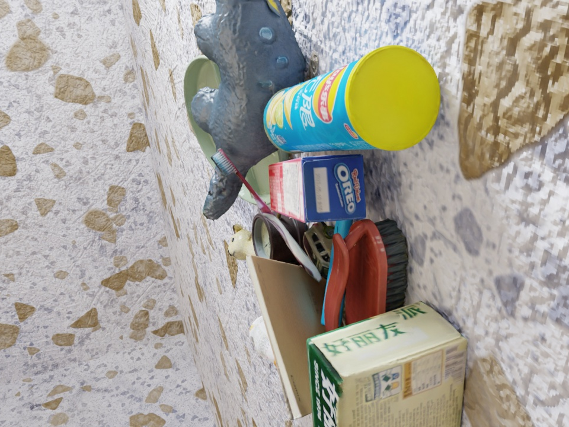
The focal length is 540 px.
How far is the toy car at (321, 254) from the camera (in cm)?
61.5
